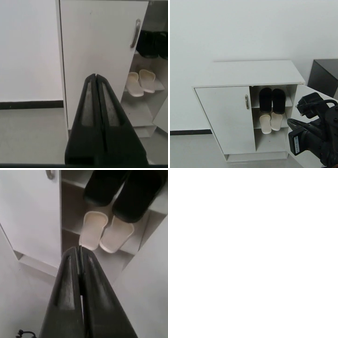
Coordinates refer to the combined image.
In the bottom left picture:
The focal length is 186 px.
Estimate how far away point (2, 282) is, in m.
1.082
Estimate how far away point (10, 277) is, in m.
1.090
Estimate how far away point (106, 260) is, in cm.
93.3
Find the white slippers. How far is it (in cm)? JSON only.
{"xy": [107, 230], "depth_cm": 72.6}
